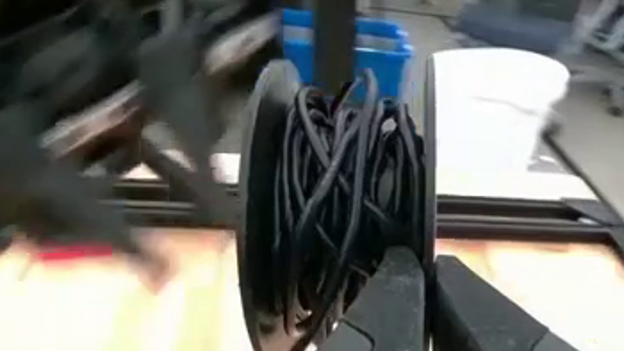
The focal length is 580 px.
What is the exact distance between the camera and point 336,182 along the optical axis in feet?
0.399

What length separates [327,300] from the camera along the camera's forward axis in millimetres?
122

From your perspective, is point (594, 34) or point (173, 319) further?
point (594, 34)

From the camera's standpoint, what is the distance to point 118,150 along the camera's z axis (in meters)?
0.231

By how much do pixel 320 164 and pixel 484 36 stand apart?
2.691 metres

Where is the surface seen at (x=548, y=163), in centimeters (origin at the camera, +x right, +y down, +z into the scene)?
(112.6, -6.0, 263.8)

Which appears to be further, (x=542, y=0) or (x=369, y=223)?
(x=542, y=0)

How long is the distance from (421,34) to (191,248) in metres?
3.675

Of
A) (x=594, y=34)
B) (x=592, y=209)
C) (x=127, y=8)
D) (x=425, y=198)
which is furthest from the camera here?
(x=594, y=34)

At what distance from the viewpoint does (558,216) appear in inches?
29.15

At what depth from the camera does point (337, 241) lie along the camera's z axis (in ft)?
0.405

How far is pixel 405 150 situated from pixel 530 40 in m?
2.662

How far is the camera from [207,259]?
2.075ft

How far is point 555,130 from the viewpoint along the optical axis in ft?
9.716

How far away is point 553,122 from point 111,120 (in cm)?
320.6

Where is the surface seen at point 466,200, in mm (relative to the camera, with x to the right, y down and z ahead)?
(205, 33, 745)

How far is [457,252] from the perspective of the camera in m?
0.675
